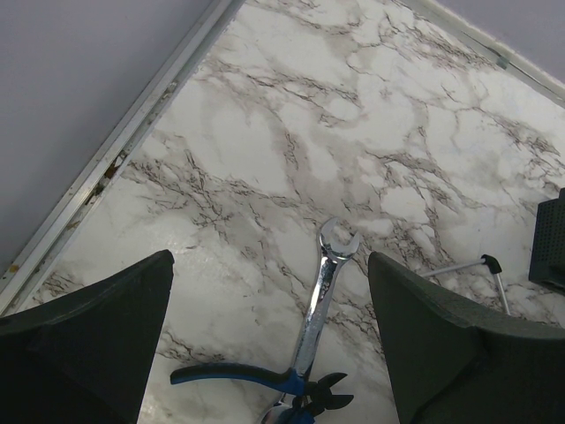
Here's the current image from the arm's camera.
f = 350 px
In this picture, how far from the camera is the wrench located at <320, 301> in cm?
The wrench located at <320, 301> is at a depth of 33.1 centimeters.
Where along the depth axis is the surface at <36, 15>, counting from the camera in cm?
From where the picture was taken, the surface at <36, 15> is about 22.6 centimeters away.
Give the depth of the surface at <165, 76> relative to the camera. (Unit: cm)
The surface at <165, 76> is at a depth of 36.4 centimeters.
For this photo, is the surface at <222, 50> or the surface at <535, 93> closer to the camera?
Comparing how far the surface at <222, 50> and the surface at <535, 93> are from the camera, the nearer is the surface at <222, 50>.
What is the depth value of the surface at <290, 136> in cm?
From the lens, the surface at <290, 136> is about 36.4 centimeters away.
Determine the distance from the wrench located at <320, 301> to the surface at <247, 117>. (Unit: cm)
Measured in 3D, the distance from the wrench located at <320, 301> to the surface at <247, 117> is 20.0 centimeters.
